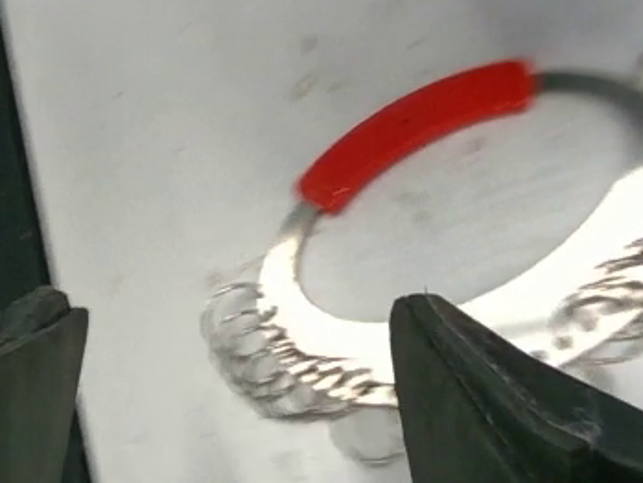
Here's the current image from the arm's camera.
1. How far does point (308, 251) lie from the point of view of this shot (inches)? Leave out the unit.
10.2
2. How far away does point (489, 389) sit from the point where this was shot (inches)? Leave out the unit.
3.8
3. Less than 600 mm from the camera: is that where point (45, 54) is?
Yes
